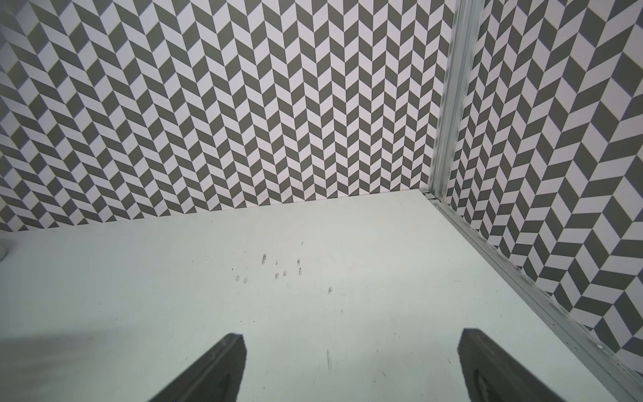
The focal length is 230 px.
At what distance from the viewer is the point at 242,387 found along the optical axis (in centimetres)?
20.0

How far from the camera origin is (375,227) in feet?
1.318

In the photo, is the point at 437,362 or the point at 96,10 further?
the point at 96,10

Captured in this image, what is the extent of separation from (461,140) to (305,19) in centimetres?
37.2

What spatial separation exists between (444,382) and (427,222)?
250mm

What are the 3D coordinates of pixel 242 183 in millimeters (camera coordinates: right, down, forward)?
(-199, -53, 477)

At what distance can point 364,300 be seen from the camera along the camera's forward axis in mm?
270

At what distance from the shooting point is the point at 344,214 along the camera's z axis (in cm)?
44.4

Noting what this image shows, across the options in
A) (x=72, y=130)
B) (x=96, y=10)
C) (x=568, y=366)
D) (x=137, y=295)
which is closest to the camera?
(x=568, y=366)

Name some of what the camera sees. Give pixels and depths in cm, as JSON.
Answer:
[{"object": "white table", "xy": [139, 278], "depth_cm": 31.3}, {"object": "chevron wall", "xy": [243, 104], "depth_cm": 41.1}, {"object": "aluminium post", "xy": [452, 104], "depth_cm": 45.7}]

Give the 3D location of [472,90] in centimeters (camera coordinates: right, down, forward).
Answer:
(26.2, -21.8, 43.5)

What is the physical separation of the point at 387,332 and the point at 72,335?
0.340 m

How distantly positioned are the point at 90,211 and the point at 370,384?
1.946ft

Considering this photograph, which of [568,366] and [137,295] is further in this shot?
[137,295]

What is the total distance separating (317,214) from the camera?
44.6cm

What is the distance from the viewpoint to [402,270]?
0.310m

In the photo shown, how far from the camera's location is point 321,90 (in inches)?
16.65

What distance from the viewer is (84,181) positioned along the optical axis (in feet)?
1.382
